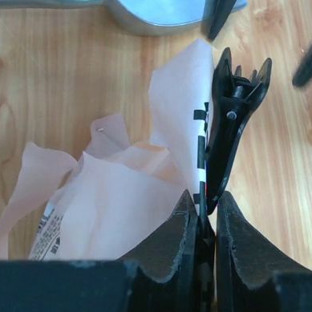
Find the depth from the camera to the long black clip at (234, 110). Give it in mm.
Estimated at 136 millimeters.
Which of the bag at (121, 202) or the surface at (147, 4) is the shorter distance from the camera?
Going with the bag at (121, 202).
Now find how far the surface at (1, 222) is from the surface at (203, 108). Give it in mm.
Best guess: 189 millimeters.
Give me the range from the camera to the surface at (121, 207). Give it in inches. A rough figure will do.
Roughly 6 inches from the viewpoint.
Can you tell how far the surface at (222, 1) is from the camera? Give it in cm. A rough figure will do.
About 12 centimeters.
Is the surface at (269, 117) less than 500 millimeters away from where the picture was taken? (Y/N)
Y
